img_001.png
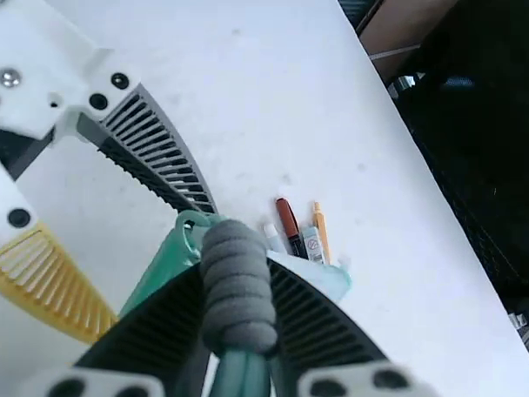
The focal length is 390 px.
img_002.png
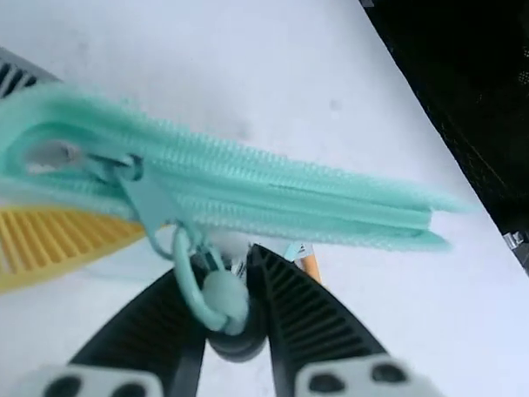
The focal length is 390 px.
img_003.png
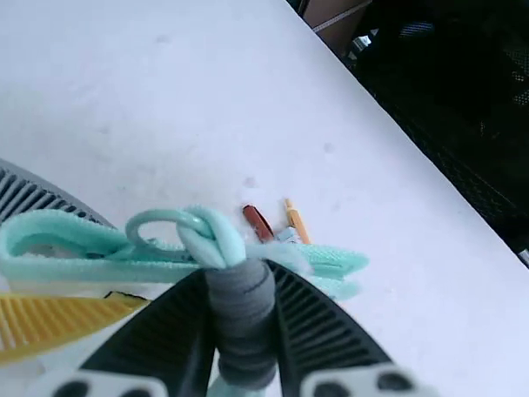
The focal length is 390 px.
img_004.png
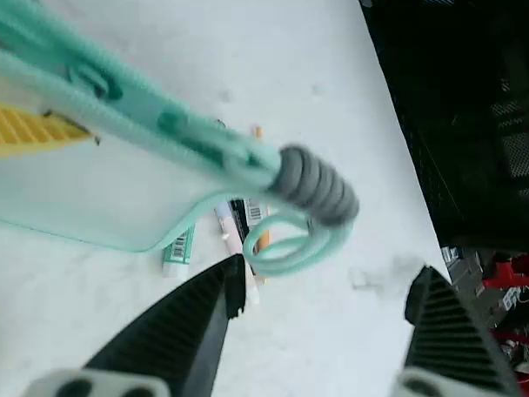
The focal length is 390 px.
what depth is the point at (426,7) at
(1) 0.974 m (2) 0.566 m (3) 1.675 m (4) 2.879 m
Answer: 2
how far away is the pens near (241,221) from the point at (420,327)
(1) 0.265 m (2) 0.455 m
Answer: 1
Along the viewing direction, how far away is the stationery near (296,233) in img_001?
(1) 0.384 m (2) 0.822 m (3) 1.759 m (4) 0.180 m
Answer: 1
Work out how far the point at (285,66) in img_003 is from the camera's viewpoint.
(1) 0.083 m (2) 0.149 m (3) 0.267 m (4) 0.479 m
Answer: 4
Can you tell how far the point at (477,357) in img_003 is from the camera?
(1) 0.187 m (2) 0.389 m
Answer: 2
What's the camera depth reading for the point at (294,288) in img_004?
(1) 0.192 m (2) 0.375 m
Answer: 2
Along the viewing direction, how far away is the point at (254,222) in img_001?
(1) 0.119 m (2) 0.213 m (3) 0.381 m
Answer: 3
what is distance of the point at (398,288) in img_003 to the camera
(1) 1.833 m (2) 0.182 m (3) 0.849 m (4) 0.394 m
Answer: 4
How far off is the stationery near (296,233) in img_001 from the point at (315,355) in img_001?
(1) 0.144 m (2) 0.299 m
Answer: 2
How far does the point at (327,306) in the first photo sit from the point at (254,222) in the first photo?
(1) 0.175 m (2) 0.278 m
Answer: 2
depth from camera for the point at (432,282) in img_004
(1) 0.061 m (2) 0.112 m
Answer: 2
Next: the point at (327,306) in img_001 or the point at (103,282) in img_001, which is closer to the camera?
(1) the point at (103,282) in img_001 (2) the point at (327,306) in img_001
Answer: 2
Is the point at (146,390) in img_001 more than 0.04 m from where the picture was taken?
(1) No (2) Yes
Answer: 2
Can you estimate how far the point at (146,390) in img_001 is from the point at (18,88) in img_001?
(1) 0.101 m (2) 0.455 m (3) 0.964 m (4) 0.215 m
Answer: 1
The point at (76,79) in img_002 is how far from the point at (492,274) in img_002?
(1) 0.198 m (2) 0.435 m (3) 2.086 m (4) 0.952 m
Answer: 2
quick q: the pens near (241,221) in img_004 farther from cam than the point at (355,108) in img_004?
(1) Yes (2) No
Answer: 2
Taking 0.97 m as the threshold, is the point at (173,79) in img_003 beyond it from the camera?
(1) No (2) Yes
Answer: 1
